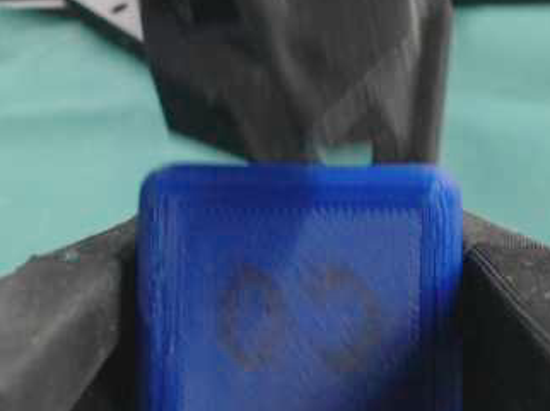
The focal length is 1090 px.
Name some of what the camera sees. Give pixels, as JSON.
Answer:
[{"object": "block", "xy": [299, 321]}]

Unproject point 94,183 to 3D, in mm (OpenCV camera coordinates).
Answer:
(-95, -12, 574)

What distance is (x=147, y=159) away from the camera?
58.4 cm

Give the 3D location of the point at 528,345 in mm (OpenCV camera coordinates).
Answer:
(28, 15, 118)

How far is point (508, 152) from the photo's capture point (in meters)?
0.586

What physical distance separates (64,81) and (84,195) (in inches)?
3.54

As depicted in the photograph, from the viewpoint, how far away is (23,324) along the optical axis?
4.37 inches

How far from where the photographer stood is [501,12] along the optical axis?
0.659 meters

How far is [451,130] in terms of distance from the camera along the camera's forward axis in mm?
596

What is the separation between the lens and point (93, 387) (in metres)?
0.139

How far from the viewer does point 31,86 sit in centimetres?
62.2

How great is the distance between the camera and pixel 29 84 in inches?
24.55

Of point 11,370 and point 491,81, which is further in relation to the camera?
point 491,81

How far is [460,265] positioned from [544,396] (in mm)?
33

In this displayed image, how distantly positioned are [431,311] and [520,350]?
0.047ft

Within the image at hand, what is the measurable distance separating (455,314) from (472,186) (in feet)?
1.420

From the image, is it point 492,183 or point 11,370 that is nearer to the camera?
point 11,370
